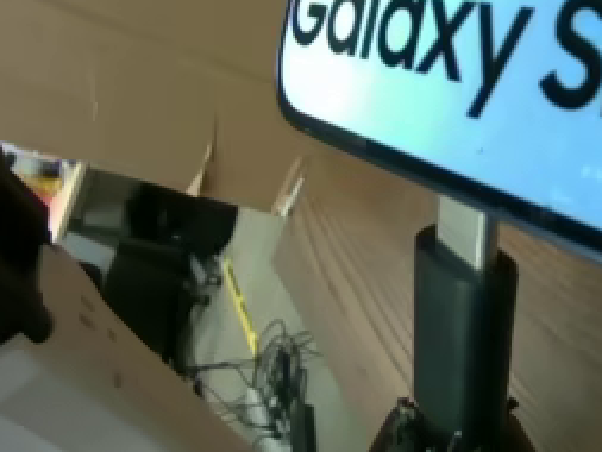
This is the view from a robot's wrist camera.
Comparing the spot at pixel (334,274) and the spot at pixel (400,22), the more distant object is the spot at pixel (334,274).
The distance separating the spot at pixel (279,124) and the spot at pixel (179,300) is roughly 283 centimetres.
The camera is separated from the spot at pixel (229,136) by 88 centimetres.
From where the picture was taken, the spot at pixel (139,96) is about 84 centimetres away.
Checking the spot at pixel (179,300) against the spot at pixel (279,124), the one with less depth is the spot at pixel (279,124).
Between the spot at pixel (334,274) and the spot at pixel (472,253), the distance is 71 centimetres.
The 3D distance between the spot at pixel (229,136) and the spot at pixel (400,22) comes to 81 centimetres.
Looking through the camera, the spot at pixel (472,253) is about 8 centimetres away.
